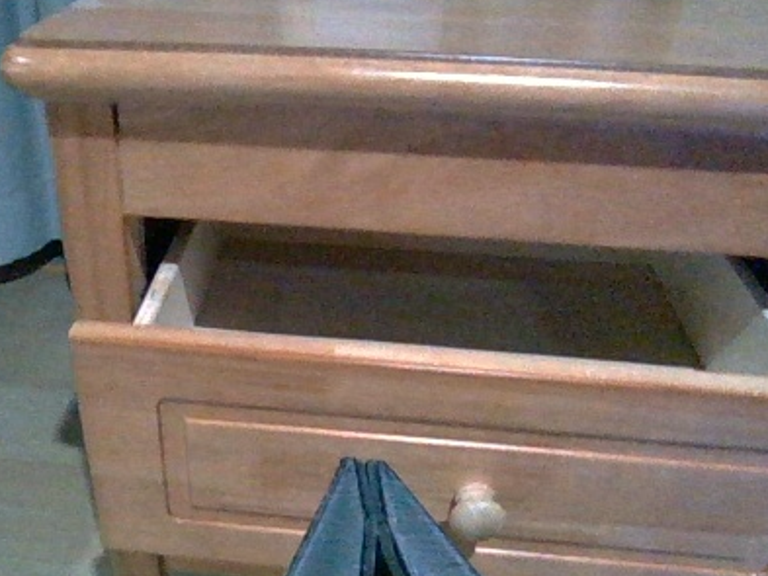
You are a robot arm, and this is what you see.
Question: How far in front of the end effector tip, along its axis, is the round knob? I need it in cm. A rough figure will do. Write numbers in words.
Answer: eighteen centimetres

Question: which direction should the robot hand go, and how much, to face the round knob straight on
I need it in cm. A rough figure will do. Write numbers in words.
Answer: right seven centimetres, then down seventeen centimetres

